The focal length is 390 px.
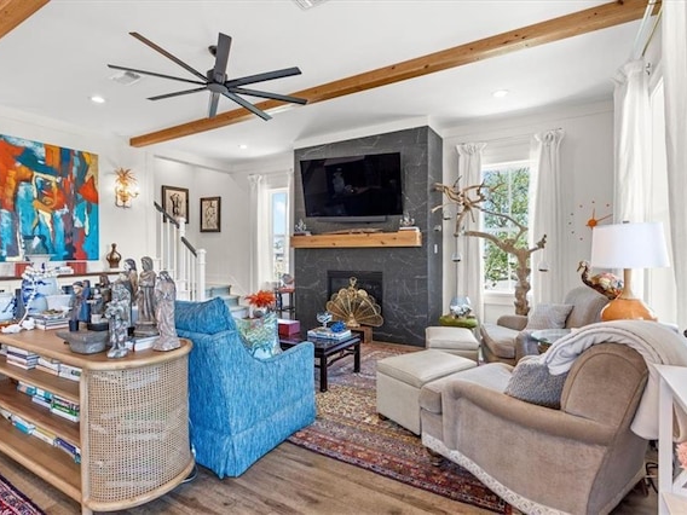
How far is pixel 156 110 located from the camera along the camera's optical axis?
469cm

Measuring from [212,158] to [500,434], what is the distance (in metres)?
6.80

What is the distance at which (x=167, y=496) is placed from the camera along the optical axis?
1.97 meters

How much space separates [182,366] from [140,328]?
0.28 meters

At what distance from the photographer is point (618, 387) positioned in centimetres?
148

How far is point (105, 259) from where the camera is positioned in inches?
215

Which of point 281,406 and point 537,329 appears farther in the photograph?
point 537,329

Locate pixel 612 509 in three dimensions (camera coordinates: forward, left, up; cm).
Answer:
(180, -122, -115)

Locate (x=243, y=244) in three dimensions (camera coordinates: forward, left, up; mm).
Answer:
(7526, 1953, 249)

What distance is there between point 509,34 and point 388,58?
996 millimetres

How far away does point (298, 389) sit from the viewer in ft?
8.72

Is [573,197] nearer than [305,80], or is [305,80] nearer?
[305,80]

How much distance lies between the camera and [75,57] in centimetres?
336

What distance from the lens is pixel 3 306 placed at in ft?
7.87

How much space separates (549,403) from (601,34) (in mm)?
2987

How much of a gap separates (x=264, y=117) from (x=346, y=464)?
2.92 meters

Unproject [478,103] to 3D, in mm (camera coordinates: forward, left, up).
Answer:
(4530, -1551, 1781)

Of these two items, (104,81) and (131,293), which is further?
(104,81)

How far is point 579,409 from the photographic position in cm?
157

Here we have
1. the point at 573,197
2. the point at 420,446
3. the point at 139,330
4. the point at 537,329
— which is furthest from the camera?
the point at 573,197

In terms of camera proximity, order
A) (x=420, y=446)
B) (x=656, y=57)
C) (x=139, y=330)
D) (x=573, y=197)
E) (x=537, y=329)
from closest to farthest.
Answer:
(x=139, y=330) → (x=420, y=446) → (x=656, y=57) → (x=537, y=329) → (x=573, y=197)

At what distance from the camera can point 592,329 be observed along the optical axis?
1.60 m

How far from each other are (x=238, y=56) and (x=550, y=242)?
4.02m
